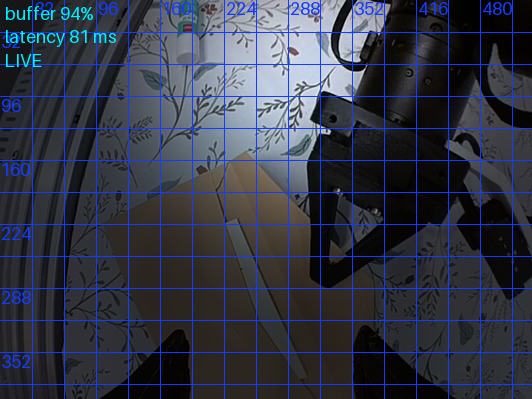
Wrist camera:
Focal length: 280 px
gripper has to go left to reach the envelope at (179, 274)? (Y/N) Y
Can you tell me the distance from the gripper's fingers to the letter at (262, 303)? ~95 mm
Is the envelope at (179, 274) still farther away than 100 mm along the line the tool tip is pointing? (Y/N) N
